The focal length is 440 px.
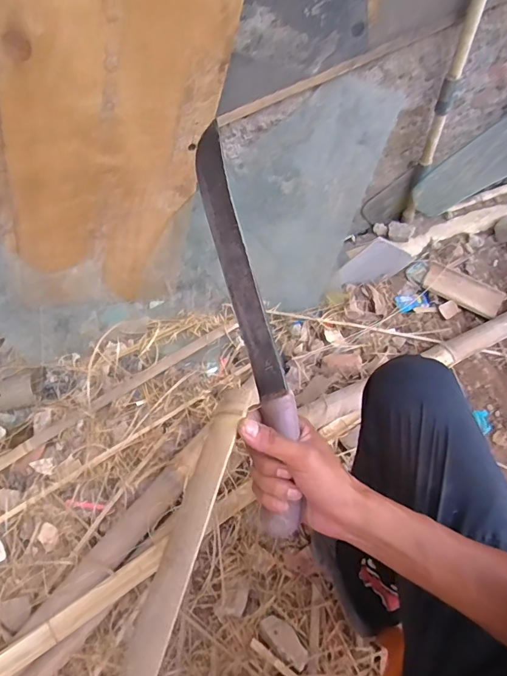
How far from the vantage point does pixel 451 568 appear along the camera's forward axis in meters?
0.37

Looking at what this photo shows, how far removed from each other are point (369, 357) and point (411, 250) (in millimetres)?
352

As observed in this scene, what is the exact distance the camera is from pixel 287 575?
82.4cm

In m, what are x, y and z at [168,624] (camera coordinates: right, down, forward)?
(-0.060, 0.203, 0.311)

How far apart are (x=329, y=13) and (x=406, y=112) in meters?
0.32

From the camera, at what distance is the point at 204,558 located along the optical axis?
857 millimetres

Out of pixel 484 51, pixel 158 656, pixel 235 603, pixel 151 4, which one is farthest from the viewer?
pixel 484 51

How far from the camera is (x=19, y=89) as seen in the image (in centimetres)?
66.0

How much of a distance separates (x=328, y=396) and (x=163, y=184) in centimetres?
56.7

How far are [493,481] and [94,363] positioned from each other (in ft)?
2.82

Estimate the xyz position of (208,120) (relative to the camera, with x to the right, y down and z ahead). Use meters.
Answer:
(-0.085, -0.410, 0.824)

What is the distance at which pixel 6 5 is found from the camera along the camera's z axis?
57.1cm

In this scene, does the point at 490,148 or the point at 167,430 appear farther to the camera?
the point at 490,148

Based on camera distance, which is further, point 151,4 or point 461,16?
point 461,16

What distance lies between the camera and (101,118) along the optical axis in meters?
0.75

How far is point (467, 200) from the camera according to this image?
1.27 m

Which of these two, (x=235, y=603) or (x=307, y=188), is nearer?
(x=235, y=603)

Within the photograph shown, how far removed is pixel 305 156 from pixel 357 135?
0.12 meters

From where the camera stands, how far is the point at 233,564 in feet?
2.73

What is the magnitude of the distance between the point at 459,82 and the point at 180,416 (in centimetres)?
94.0

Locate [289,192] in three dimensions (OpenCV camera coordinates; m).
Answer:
(0.078, -0.319, 0.959)

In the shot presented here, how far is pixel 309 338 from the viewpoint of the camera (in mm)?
1101

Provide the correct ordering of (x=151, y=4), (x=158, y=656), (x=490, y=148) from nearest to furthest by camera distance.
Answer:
1. (x=158, y=656)
2. (x=151, y=4)
3. (x=490, y=148)
